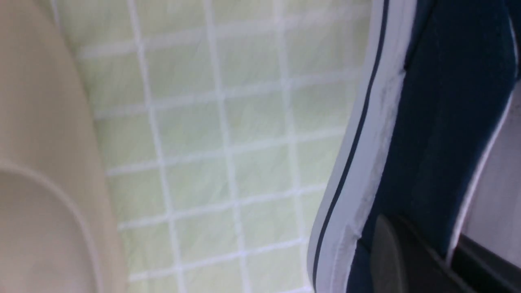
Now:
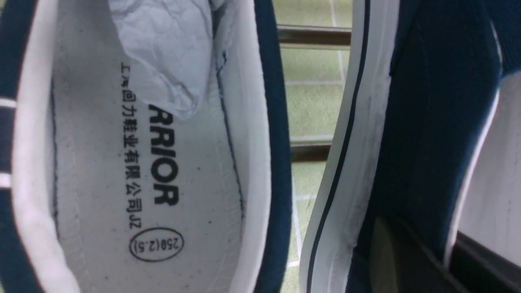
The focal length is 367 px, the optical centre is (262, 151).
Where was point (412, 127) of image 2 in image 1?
moved
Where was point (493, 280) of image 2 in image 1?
on the gripper
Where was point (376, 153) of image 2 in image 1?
moved
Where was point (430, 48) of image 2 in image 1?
moved
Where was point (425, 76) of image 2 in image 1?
moved
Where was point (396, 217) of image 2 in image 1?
on the gripper
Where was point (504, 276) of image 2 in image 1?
on the gripper
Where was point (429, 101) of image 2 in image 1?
moved
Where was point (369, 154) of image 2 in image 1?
moved
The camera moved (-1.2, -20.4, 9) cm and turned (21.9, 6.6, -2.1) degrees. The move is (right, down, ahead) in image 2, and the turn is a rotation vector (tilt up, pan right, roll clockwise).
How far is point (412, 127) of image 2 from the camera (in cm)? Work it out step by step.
In image 1: it moved, so can't triangulate
Depth by eye ≈ 10.1 cm
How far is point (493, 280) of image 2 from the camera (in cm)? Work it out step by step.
In image 1: it moves with the camera, so can't triangulate
Depth by eye ≈ 8.1 cm
